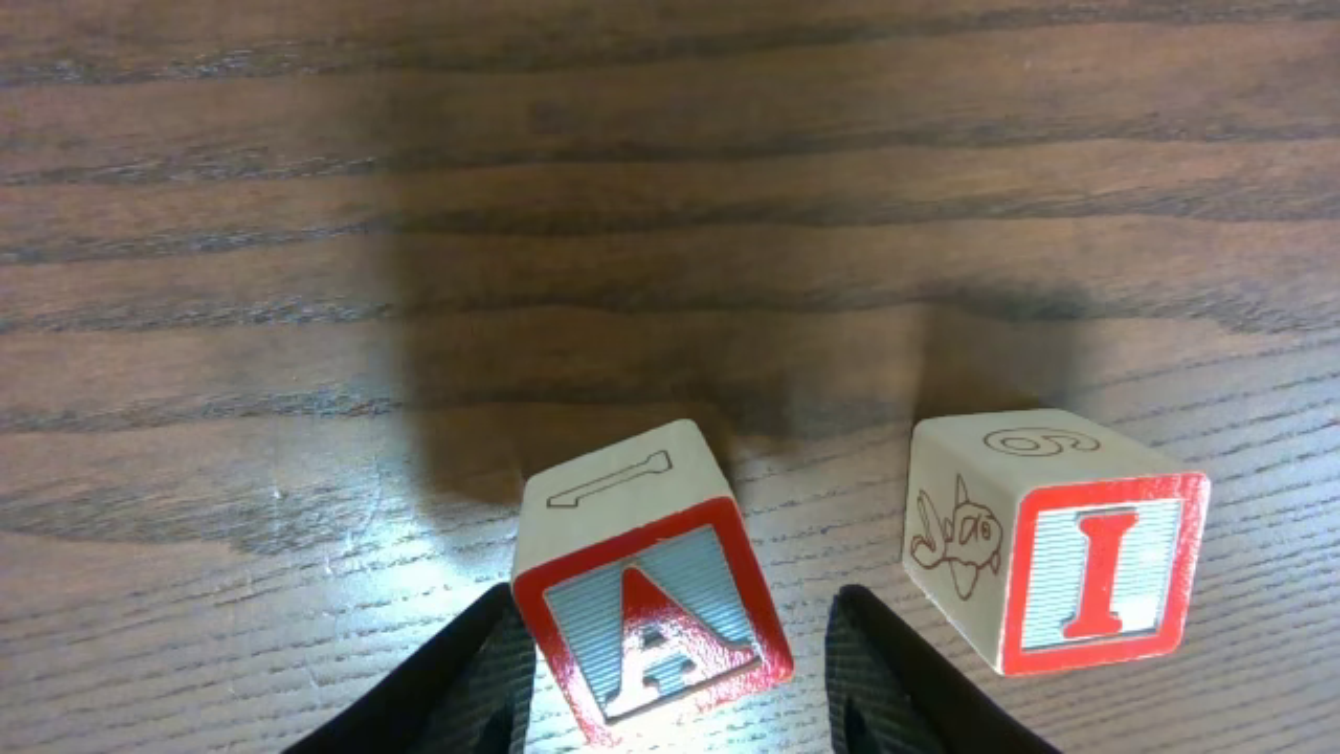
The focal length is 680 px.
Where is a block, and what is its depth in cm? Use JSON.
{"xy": [1054, 522], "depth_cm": 9.2}
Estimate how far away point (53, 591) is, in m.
0.104
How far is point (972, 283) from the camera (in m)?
0.114
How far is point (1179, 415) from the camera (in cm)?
12.7
